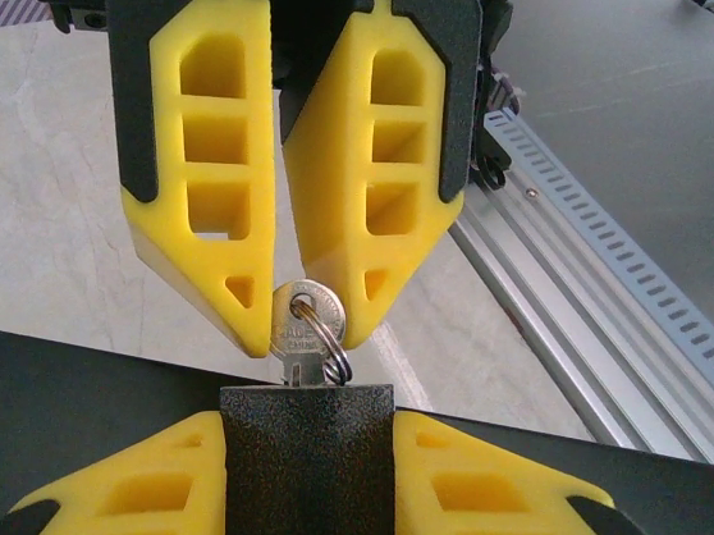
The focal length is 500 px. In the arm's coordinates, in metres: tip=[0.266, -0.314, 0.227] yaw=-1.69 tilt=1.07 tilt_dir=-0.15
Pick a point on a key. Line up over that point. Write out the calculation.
Key: at (310, 314)
Going straight down, the gripper lands at: (311, 445)
Gap right in the picture ≈ -0.001 m
Gap up in the picture ≈ 0.021 m
Picture right, in the arm's axes = (cos(yaw), sin(yaw)) = (cos(-1.69), sin(-1.69)) = (-0.119, -0.993)
Picture up, in the arm's axes = (-sin(yaw), cos(yaw)) = (0.993, -0.119)
Move = gap right × picture right + gap up × picture up = -0.001 × (-0.119, -0.993) + 0.021 × (0.993, -0.119) = (0.021, -0.002) m
New position = tip + move = (0.266, -0.314) + (0.021, -0.002) = (0.287, -0.316) m
Length of the move = √(0.021² + (-0.002)²) = 0.021 m
Lined up before the move (within 0.02 m)? 0.021 ≥ 0.02, so no
